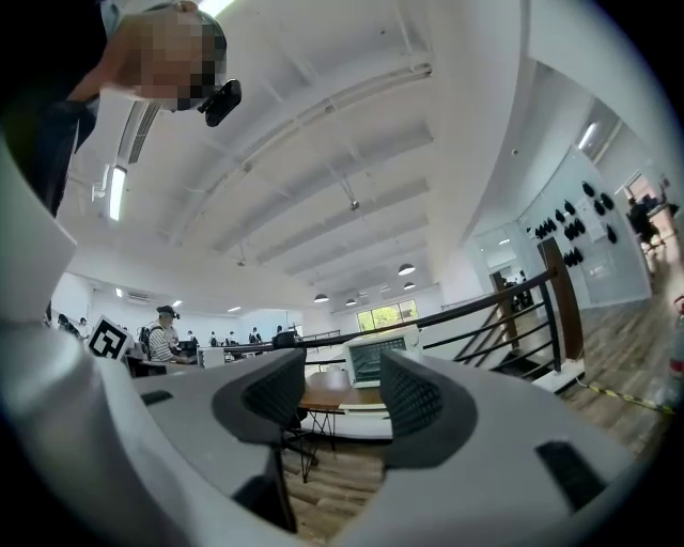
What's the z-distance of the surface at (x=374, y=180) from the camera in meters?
3.12 meters
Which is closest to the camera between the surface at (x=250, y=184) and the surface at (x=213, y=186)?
the surface at (x=213, y=186)
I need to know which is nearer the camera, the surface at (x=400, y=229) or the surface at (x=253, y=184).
the surface at (x=253, y=184)
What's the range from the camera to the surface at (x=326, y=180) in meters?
2.81 meters
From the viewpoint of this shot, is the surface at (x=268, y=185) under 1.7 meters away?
no
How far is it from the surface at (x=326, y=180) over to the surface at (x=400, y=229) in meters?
3.04 meters
